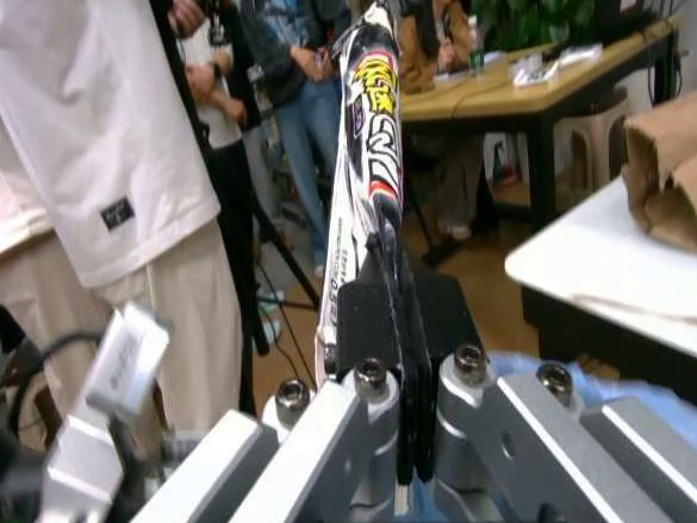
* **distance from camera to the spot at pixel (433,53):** 1976 mm
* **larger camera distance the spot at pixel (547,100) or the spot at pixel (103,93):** the spot at pixel (547,100)
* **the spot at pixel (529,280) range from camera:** 363 mm
